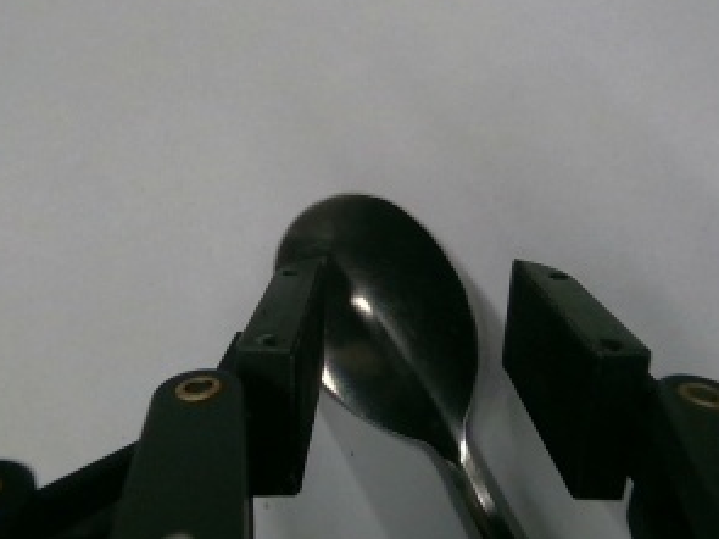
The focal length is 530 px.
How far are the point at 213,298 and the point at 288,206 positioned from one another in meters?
0.027

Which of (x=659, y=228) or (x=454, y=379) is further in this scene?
(x=659, y=228)

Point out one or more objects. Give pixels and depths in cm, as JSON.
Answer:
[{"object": "spoon", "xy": [398, 310], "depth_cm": 9.1}, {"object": "table", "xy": [93, 115], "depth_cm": 14.0}]

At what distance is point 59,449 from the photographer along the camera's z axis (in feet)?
0.348

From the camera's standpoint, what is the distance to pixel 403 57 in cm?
13.7

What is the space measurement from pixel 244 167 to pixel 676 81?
106 millimetres

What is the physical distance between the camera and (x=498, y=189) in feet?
0.391

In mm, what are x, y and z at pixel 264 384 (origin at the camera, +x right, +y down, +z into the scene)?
(-12, 14, 67)

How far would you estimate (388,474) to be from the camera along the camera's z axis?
0.321 ft

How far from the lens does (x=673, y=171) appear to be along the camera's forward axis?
116 mm

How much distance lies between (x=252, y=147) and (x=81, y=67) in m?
0.061

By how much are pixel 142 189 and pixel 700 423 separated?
0.121m

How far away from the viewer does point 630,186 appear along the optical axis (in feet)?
0.380

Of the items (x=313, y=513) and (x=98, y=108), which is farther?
(x=98, y=108)

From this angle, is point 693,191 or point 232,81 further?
point 232,81

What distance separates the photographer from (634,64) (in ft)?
0.422

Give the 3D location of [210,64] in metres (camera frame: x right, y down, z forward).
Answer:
(-0.040, -0.056, 0.143)

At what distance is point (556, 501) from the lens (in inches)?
3.66
